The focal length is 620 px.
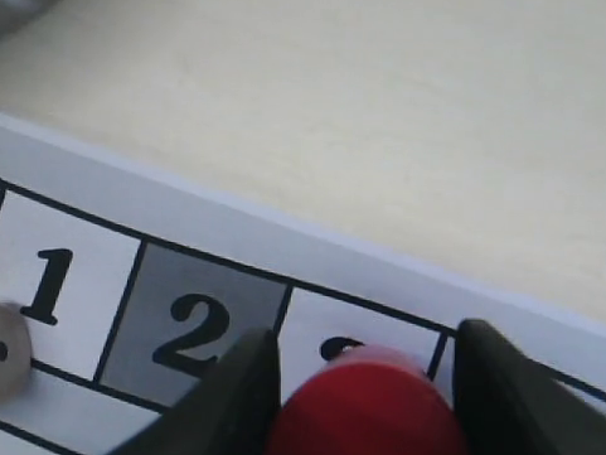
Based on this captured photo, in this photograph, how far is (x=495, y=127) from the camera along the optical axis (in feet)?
0.580

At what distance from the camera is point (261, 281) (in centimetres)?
18.3

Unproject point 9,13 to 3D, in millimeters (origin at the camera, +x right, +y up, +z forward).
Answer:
(-85, 62, 187)

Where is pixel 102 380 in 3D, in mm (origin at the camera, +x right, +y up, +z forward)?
(-58, -45, 187)

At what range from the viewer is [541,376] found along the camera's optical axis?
0.090 metres

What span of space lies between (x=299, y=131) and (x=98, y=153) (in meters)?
0.061

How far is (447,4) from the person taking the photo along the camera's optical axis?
0.595ft

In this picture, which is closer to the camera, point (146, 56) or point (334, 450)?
point (334, 450)

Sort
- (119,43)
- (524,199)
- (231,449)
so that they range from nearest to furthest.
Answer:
(231,449) → (524,199) → (119,43)

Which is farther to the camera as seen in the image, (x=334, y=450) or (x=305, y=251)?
(x=305, y=251)

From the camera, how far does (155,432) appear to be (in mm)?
81

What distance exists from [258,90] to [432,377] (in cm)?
9.8

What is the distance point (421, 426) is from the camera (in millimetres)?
99

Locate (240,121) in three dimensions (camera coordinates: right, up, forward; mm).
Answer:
(-19, 32, 187)

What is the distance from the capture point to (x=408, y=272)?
17.6 cm

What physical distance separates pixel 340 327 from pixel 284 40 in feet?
0.284

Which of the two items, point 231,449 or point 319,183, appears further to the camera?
point 319,183

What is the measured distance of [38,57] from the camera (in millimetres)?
198

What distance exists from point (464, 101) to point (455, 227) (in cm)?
3.7

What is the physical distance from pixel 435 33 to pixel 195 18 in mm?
72

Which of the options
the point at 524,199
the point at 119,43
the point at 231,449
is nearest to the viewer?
the point at 231,449

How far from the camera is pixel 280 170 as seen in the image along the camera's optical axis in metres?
0.185

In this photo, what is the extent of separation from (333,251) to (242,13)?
77mm
